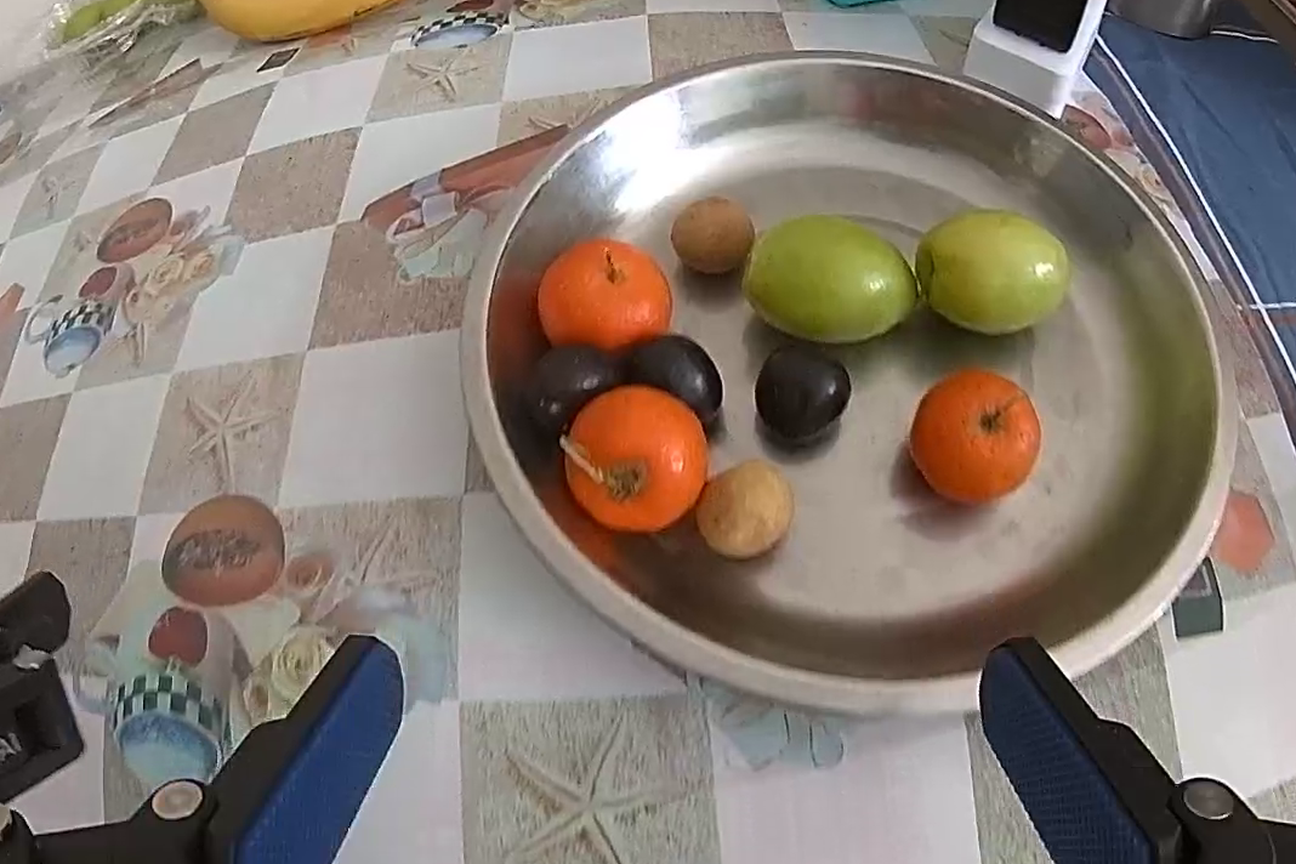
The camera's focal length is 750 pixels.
Q1. Width across the small brown fruit at (746, 510), please. Give it in mm. A rough figure will do. Answer in a sentence.
A1. From the image, the width of the small brown fruit at (746, 510) is estimated at 26 millimetres.

Q2. Estimate the true distance between the steel bowl at (881, 608) and the small brown fruit at (746, 510). Give it in mm. A rough figure will do. Answer in a sentence.
A2. Taking depth into account, the steel bowl at (881, 608) and the small brown fruit at (746, 510) are 46 millimetres apart.

